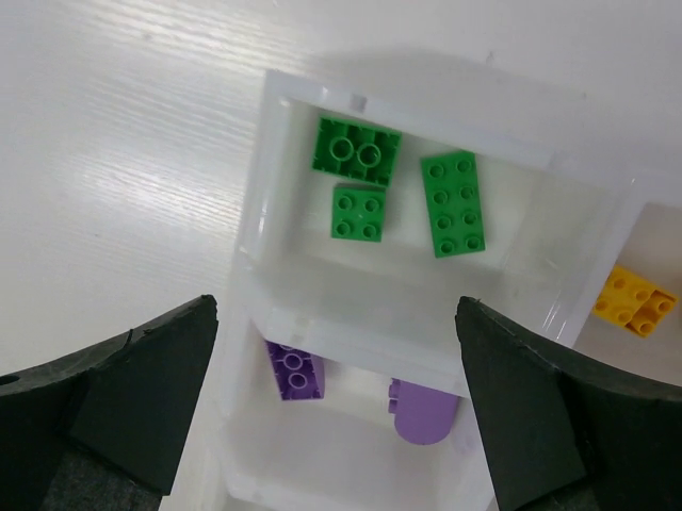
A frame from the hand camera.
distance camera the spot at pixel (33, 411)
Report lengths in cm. I'd estimate 6.5 cm.
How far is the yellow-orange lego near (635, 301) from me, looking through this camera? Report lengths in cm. It's 24.6 cm away.
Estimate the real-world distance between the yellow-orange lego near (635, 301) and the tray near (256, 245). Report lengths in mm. Around 227 mm, point to point.
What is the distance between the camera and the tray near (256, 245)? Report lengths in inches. Roughly 9.6 in from the viewpoint.
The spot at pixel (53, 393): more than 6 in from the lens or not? No.
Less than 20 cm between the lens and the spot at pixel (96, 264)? No.
